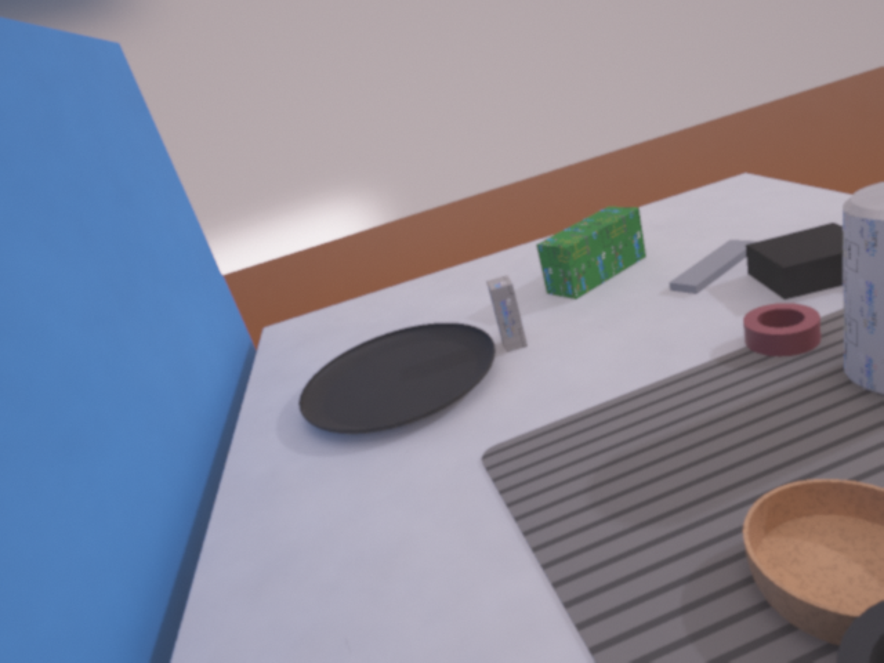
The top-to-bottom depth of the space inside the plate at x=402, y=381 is 1.2 centimeters.
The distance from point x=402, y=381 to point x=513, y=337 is 11.2 centimeters.
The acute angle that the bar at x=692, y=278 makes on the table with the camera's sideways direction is 38 degrees.
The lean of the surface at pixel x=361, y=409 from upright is 90 degrees.
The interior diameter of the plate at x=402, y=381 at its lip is 18.7 centimeters.
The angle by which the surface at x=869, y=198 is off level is 0 degrees.
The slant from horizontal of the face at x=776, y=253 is 1 degree.
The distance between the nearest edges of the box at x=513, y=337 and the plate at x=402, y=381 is 0.9 centimeters.
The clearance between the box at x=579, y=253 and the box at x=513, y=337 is 8.3 centimeters.
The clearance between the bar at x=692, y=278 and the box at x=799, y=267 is 2.2 centimeters.
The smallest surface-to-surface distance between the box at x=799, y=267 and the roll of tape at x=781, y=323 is 4.7 centimeters.
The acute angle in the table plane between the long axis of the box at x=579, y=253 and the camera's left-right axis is 36 degrees.
